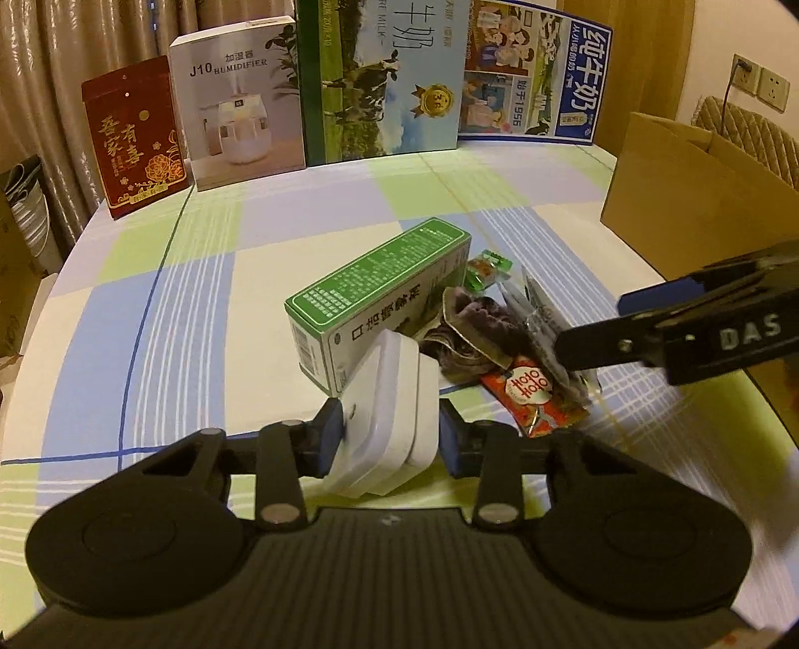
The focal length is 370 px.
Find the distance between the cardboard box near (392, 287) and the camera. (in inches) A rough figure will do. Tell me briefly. 7 in.
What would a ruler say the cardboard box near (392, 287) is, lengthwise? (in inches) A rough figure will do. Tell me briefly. Estimated 5 in.
